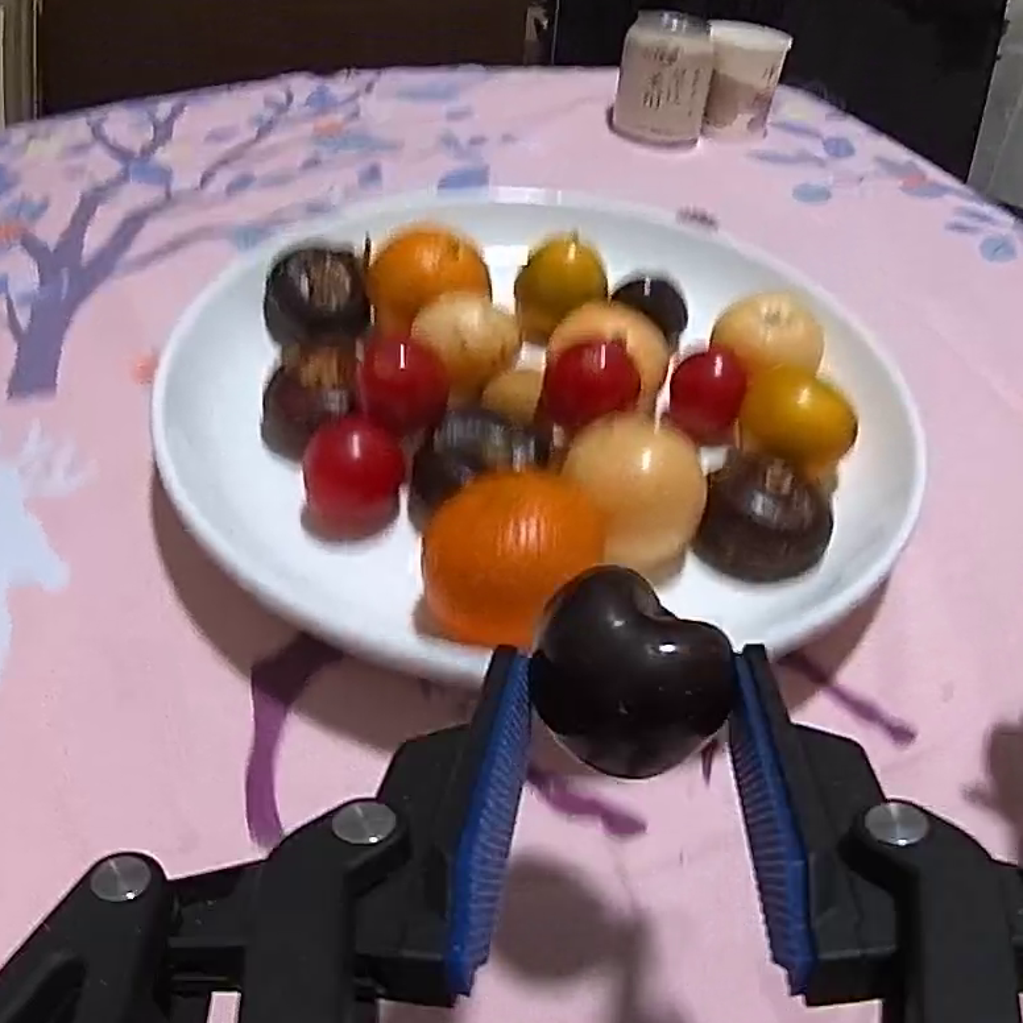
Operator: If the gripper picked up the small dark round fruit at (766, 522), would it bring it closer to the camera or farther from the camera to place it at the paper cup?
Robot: farther
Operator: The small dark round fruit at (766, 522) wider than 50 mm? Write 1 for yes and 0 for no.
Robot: 0
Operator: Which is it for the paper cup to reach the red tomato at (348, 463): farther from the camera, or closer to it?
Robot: closer
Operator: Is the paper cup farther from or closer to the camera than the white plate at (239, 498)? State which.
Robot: farther
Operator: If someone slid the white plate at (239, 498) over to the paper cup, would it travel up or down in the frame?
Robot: up
